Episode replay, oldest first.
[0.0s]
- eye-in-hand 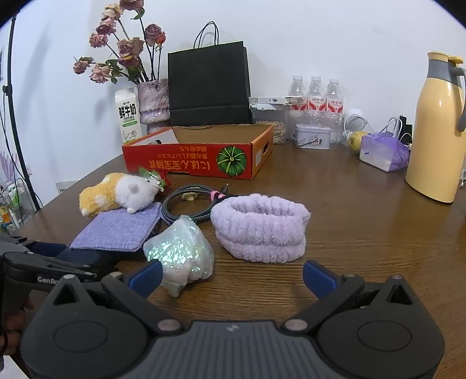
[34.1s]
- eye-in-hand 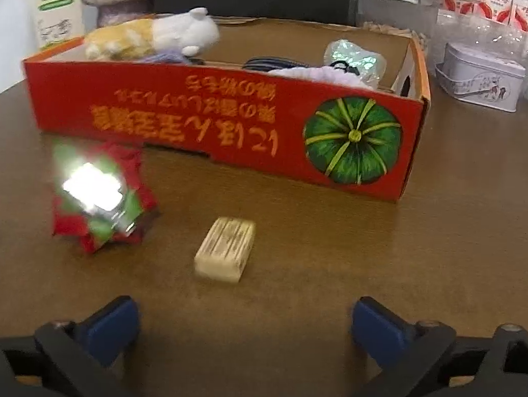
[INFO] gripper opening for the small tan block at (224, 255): 2.4 cm
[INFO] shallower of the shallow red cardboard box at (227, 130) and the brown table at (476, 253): the brown table
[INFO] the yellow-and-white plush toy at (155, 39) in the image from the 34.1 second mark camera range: 34.7 cm
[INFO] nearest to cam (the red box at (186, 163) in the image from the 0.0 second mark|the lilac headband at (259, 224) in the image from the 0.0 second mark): the lilac headband
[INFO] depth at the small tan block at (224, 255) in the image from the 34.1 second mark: 17.7 cm
